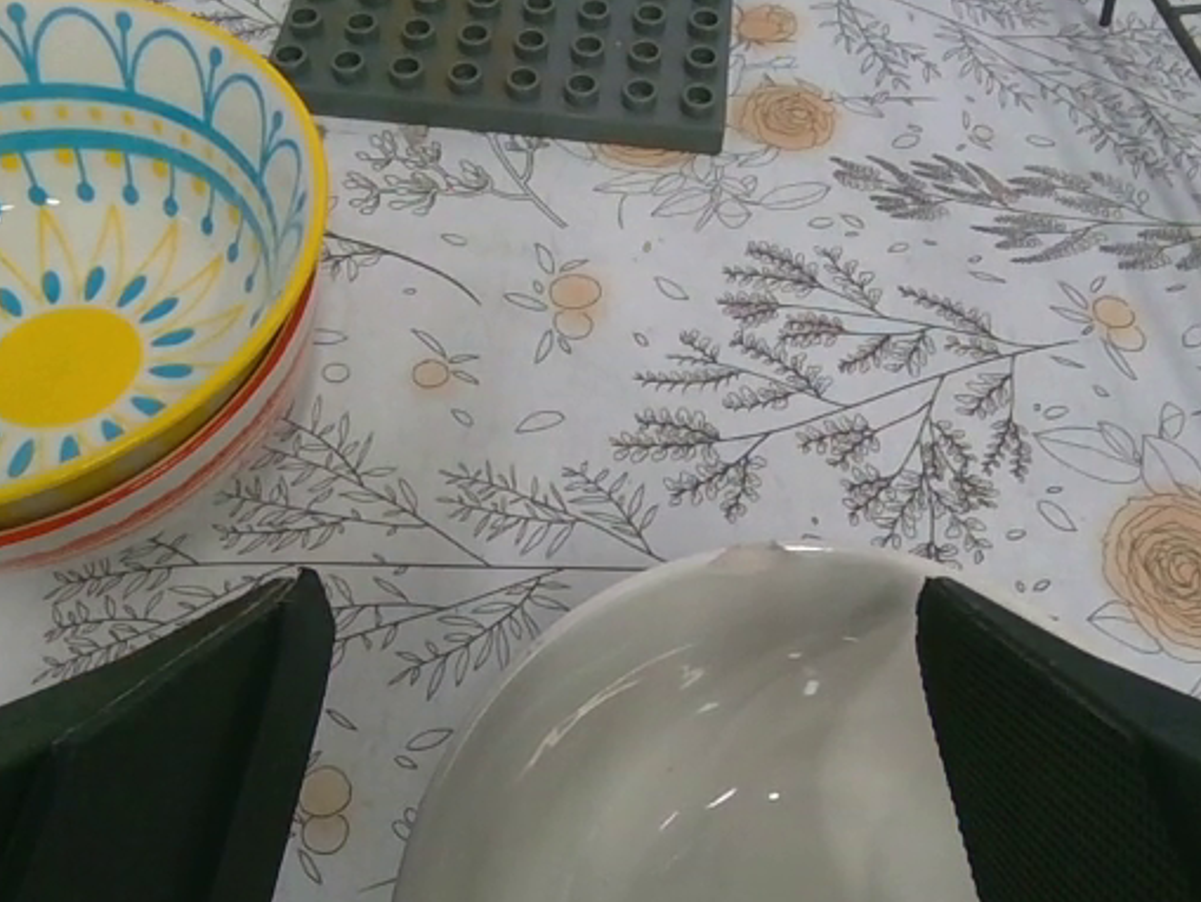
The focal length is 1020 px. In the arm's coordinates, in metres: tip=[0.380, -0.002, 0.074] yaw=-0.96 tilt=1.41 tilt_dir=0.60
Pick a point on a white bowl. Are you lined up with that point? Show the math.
White bowl: pixel (685, 858)
Spot straight below the gripper: (611, 628)
Offset right in the picture ≈ 0.014 m
Offset up in the picture ≈ -0.028 m
Picture right, in the arm's axes = (cos(yaw), sin(yaw)) = (cos(-0.96), sin(-0.96)) = (0.574, -0.819)
Picture up, in the arm's axes = (-sin(yaw), cos(yaw)) = (0.819, 0.574)
Move = offset right × picture right + offset up × picture up = 0.014 × (0.574, -0.819) + (-0.028) × (0.819, 0.574) = (-0.015, -0.028) m
Target = tip + move = (0.380, -0.002) + (-0.015, -0.028) = (0.365, -0.030) m
Length of the move = √((-0.015)² + (-0.028)²) = 0.032 m
Lined up (within 0.02 m)? 0.032 ≥ 0.02, so no
